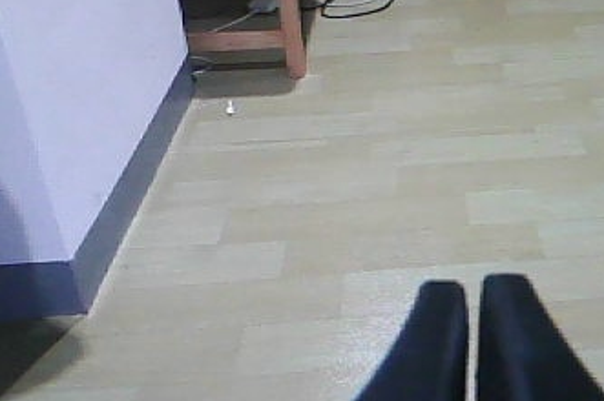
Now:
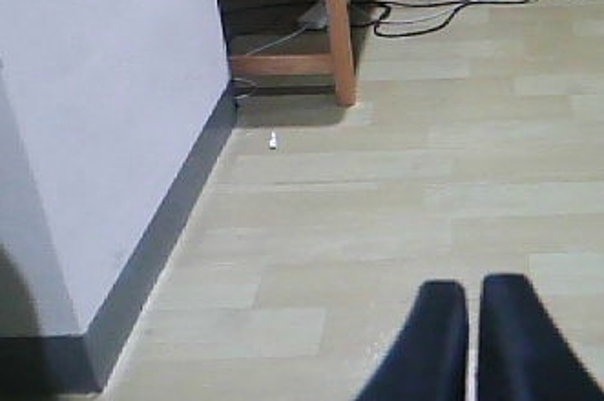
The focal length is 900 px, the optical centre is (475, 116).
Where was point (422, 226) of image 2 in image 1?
[370, 174]
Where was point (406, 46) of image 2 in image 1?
[351, 25]
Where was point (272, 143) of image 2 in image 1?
[229, 110]
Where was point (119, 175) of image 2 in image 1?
[95, 126]
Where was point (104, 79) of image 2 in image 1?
[81, 38]
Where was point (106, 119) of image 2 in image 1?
[83, 74]
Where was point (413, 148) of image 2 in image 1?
[360, 111]
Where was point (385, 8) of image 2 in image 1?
out of view
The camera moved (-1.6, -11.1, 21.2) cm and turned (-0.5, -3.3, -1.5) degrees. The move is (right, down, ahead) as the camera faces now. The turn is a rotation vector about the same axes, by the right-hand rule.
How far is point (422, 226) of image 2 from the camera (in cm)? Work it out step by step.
In image 1: (370, 174)
Lens distortion: small
Corrected for the turn = (370, 174) rotated by (0.5, 3.3, 1.5) degrees = (421, 164)
Disparity in y = 164 - 226 = -62 px
Pixels from centre = 164 - 116 = 48 px
Depth = (focal length * move down - pixels from centre * move ahead) / disparity = (900 * (-11.1) - 48 * 21.2) / (-62) = (-9990 - 1017.6) / (-62) = -11007.6 / (-62) = 177.5 cm
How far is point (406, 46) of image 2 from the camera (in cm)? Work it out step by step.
In image 1: (351, 25)
Lens distortion: small
Corrected for the turn = (351, 25) rotated by (0.5, 3.3, 1.5) degrees = (406, 15)
Disparity in y = 15 - 46 = -31 px
Pixels from centre = 15 - 116 = -101 px
Depth = (focal length * move down - pixels from centre * move ahead) / disparity = (900 * (-11.1) - (-101) * 21.2) / (-31) = (-9990 - (-2141.2)) / (-31) = -7848.8 / (-31) = 253.2 cm
